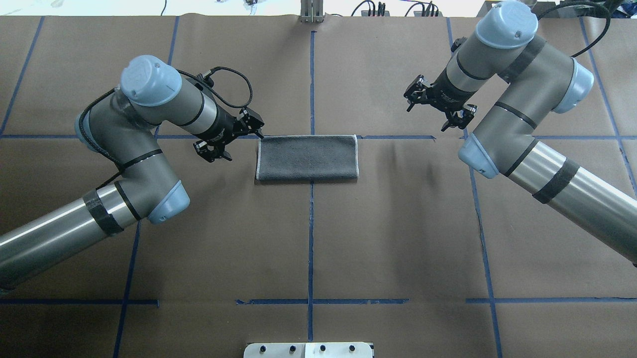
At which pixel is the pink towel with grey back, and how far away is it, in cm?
(279, 156), 86.7 cm
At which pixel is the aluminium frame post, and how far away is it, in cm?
(311, 11), 99.0 cm
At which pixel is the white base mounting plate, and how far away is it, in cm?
(279, 349), 70.6 cm
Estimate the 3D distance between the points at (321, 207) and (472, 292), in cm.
38.3
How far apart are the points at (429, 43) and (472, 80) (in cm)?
45.8
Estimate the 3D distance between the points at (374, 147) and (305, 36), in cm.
40.1
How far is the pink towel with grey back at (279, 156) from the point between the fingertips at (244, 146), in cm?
9.5
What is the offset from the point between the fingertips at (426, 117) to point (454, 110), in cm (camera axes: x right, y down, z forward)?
3.3, -0.1, -8.6
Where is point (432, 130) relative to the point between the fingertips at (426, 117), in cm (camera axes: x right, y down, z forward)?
4.2, 1.7, 8.6
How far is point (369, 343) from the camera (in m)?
0.720
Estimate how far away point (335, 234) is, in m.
0.809
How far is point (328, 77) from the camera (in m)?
0.966
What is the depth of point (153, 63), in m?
0.515
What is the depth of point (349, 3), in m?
1.201
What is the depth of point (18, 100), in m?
0.930
